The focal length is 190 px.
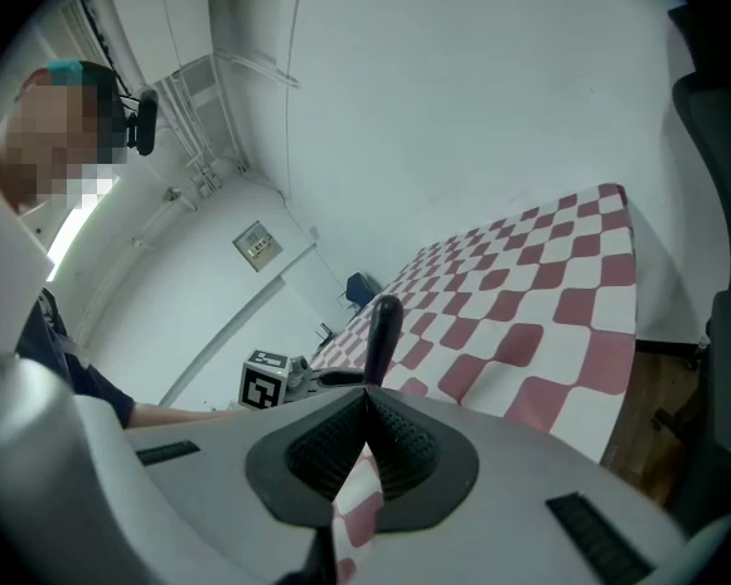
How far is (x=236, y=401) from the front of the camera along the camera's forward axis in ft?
7.102

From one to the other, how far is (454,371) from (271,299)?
99.04 inches

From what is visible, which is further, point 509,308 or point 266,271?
point 266,271

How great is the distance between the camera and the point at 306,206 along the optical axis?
1997mm

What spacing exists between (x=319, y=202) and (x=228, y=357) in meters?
2.275

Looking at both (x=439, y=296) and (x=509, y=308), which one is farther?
(x=439, y=296)

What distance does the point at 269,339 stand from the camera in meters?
2.370

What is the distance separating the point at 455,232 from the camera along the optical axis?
884mm

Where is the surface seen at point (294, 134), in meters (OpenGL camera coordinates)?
(-0.543, 1.200, -1.154)

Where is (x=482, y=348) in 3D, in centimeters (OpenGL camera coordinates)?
(21.2, -10.2, -30.6)

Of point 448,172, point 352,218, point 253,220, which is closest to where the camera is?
point 448,172

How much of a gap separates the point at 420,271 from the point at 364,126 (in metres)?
0.767

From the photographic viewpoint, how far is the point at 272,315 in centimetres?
239.6

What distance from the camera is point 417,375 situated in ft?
1.226

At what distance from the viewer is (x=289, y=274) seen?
2.470 meters

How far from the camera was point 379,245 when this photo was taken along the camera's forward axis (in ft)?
5.013

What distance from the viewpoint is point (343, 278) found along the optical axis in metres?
2.578

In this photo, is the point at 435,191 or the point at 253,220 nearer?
the point at 435,191

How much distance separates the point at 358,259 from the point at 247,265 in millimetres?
1489

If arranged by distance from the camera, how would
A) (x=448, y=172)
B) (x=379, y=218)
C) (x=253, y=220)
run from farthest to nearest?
1. (x=253, y=220)
2. (x=379, y=218)
3. (x=448, y=172)

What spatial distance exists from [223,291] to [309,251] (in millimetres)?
1269

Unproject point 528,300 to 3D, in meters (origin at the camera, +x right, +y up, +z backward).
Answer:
(0.312, -0.015, -0.297)
